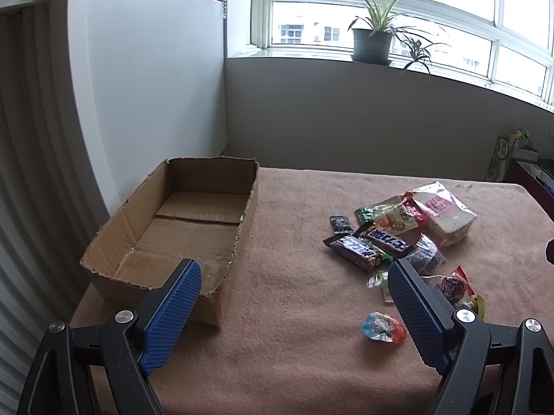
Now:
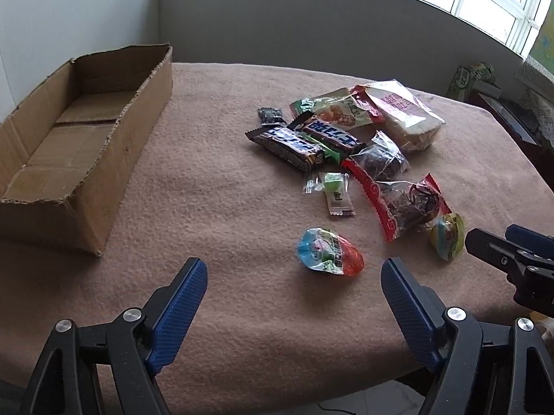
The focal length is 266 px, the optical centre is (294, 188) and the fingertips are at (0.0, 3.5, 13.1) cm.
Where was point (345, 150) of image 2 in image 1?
[397, 253]
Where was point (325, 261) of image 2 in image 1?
[381, 333]
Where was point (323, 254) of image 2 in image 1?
[379, 329]
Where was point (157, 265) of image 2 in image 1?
[266, 336]
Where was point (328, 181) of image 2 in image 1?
[384, 279]
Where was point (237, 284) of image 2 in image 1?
[322, 349]
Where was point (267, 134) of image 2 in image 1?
[339, 242]
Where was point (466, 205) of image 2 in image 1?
[490, 284]
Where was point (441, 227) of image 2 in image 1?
[464, 306]
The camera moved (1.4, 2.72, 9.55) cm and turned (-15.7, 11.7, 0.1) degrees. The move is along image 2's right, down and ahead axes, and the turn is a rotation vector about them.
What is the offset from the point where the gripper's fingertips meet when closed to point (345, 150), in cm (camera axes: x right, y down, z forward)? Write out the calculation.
Match in image 1: (397, 253)
Lens distortion: too large to triangulate
Estimated depth ≈ 24.8 cm
Right of the camera = (x - centre x) * depth / focal length = (345 - 294) * 24.8 / 266 = 4.8 cm
Down from the camera = (y - centre y) * depth / focal length = (150 - 188) * 24.8 / 266 = -3.5 cm
Offset = (right, down, depth) - fingertips = (4.8, -3.5, 24.8) - (0.0, 3.5, 13.1) = (4.8, -7.0, 11.7) cm
Is that point where the fingertips would close? no
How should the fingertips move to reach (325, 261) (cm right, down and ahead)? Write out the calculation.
Match in image 1: (381, 333)
Lens distortion: too large to triangulate
Estimated depth ≈ 16.0 cm
Right of the camera = (x - centre x) * depth / focal length = (325 - 294) * 16.0 / 266 = 1.9 cm
Down from the camera = (y - centre y) * depth / focal length = (261 - 188) * 16.0 / 266 = 4.4 cm
Offset = (right, down, depth) - fingertips = (1.9, 4.4, 16.0) - (0.0, 3.5, 13.1) = (1.9, 0.9, 2.9) cm
Is that point where the fingertips would close? no
